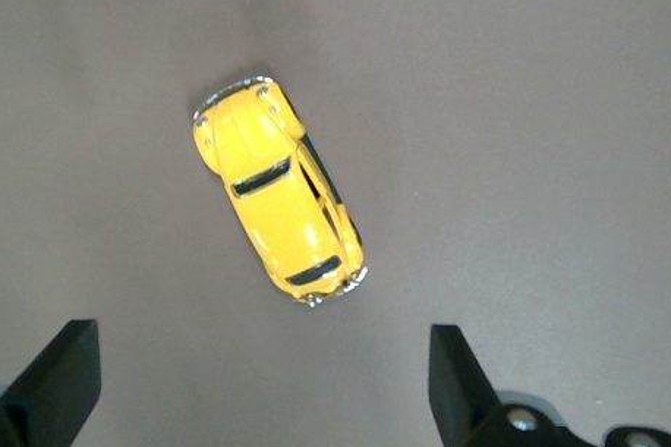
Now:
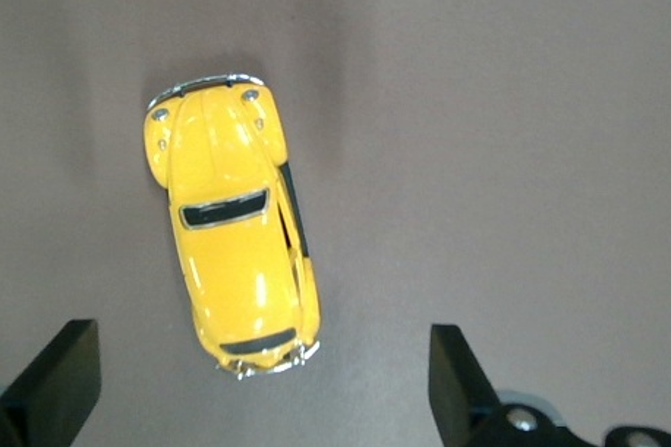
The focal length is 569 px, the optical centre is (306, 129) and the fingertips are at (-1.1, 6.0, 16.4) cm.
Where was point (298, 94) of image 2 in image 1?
[301, 81]
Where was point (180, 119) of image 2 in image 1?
[217, 121]
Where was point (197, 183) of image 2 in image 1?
[239, 165]
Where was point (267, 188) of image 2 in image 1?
[289, 156]
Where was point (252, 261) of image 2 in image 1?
[292, 212]
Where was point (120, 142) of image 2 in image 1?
[181, 149]
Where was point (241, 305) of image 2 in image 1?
[295, 247]
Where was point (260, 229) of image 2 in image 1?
[290, 187]
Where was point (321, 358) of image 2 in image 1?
[372, 279]
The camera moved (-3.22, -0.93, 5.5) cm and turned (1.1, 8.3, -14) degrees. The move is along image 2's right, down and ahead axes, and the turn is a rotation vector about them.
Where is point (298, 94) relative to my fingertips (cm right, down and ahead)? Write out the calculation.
Match in image 1: (301, 81)
Lens distortion: small
Without the rotation = (301, 81) rotated by (-1.1, -8.3, 14) degrees = (229, 82)
Shift in x = 229 - 298 = -69 px
Pixels from centre = 229 - 306 = -77 px
Depth = (focal length × move right - pixels from centre × move ahead) / shift = (569 × (-3.22) - (-77) × 5.5) / (-69) = (-1832.18 - (-423.5)) / (-69) = -1408.68 / (-69) = 20.4 cm
Right of the camera = (x - centre x) × depth / focal length = (298 - 306) × 20.4 / 569 = -0.3 cm
Down from the camera = (y - centre y) × depth / focal length = (94 - 129) × 20.4 / 569 = -1.3 cm
From the fingertips = (right, down, depth) - fingertips = (-0.3, -1.3, 20.4) - (-1.1, 6.0, 16.4) = (0.8, -7.3, 4.0) cm
Is that point where the fingertips would close? no
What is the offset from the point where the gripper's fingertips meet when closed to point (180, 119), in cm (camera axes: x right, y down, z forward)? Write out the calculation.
Match in image 1: (217, 121)
Lens distortion: small
Without the rotation = (217, 121) rotated by (-1.1, -8.3, 14) degrees = (134, 99)
Shift in x = 134 - 180 = -46 px
Pixels from centre = 134 - 306 = -172 px
Depth = (focal length × move right - pixels from centre × move ahead) / shift = (569 × (-3.22) - (-172) × 5.5) / (-46) = (-1832.18 - (-946)) / (-46) = -886.18 / (-46) = 19.3 cm
Right of the camera = (x - centre x) × depth / focal length = (180 - 306) × 19.3 / 569 = -4.3 cm
Down from the camera = (y - centre y) × depth / focal length = (119 - 129) × 19.3 / 569 = -0.3 cm
From the fingertips = (right, down, depth) - fingertips = (-4.3, -0.3, 19.3) - (-1.1, 6.0, 16.4) = (-3.2, -6.3, 2.9) cm
Is that point where the fingertips would close? no
